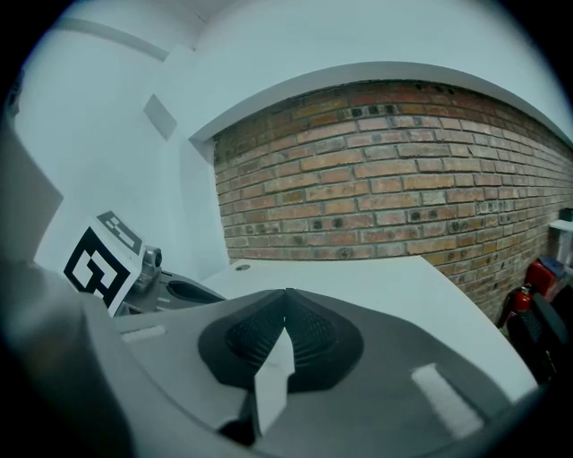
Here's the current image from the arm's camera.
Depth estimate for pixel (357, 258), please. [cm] Roughly 47.2 centimetres.
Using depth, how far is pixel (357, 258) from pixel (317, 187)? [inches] Roughly 12.1 inches.
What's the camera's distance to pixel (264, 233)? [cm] Roughly 60.5 centimetres.
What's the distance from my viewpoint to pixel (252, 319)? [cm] Roughly 6.8 centimetres.
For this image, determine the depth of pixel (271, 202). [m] Roughly 0.568 metres.
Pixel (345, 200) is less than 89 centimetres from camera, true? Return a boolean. True
